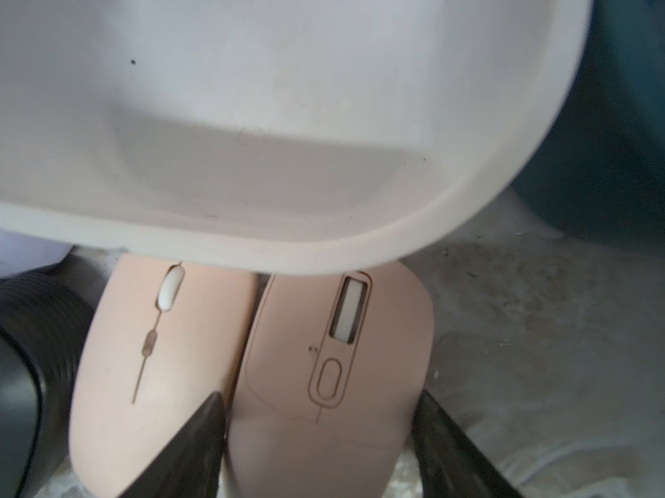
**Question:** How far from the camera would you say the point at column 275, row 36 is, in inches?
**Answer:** The distance between the lens and the point at column 275, row 36 is 5 in.

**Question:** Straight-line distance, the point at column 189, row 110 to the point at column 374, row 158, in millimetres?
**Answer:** The straight-line distance between the point at column 189, row 110 and the point at column 374, row 158 is 80 mm.

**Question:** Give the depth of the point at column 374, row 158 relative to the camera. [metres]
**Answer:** The point at column 374, row 158 sits 0.11 m from the camera.

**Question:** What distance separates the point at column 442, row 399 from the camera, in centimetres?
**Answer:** In this image, the depth of the point at column 442, row 399 is roughly 11 cm.

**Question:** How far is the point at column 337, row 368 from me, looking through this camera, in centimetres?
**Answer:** The z-distance from the camera to the point at column 337, row 368 is 9 cm.

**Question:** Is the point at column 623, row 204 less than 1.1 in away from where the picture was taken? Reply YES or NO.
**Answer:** NO

